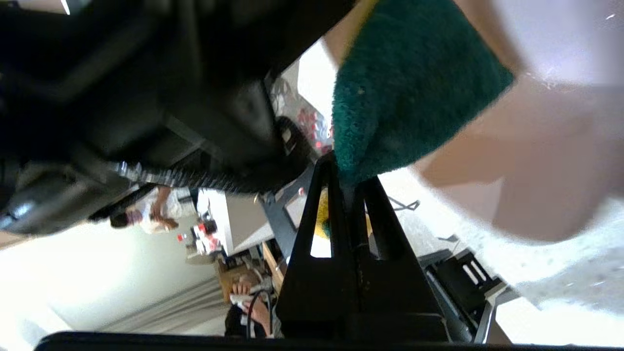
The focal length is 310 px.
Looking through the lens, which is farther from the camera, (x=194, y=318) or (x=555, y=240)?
(x=194, y=318)

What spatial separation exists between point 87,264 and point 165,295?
1.013 m

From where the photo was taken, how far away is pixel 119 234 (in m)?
3.257

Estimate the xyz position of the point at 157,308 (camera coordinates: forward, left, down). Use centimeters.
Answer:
(389.5, 195.4, 167.2)

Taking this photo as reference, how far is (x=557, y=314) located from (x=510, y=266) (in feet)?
0.121

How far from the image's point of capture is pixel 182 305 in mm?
4000

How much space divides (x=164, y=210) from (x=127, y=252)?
2.370 ft

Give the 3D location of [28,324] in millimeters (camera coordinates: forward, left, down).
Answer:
(3199, 2940, 1542)

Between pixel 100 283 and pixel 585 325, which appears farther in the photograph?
pixel 100 283

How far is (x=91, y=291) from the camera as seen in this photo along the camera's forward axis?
3387 mm

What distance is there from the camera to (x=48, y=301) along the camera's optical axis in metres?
3.197

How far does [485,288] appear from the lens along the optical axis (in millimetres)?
776

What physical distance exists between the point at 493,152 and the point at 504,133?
0.048 ft

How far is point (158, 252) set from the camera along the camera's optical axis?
358.6 cm

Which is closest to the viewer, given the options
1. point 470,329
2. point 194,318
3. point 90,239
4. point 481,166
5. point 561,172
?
point 561,172

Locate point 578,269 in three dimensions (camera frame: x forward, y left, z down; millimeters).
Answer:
(178, -153, 54)

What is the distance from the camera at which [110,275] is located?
11.200ft

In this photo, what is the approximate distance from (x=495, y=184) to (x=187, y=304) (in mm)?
4526

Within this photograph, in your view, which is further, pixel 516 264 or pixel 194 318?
pixel 194 318

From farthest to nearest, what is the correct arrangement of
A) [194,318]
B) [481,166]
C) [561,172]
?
[194,318], [481,166], [561,172]

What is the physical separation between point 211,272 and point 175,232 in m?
0.868

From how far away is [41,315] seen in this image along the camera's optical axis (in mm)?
3228

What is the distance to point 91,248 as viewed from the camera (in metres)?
3.180
